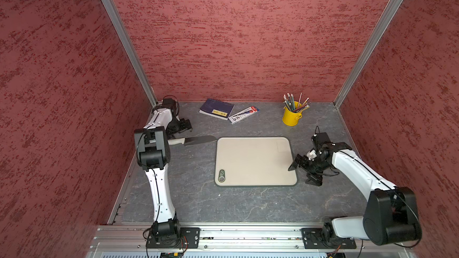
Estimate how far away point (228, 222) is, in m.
0.80
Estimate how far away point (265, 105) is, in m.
1.23
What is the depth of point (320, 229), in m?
0.77
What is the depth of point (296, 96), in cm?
106.3
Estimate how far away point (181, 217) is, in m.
0.80
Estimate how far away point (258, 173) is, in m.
0.93
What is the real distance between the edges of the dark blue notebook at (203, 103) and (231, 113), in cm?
18.9
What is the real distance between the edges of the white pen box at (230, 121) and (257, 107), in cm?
18.9
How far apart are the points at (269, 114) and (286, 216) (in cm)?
57.5
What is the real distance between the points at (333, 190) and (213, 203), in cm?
54.8
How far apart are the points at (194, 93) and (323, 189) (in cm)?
89.7
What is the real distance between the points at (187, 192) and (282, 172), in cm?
45.8
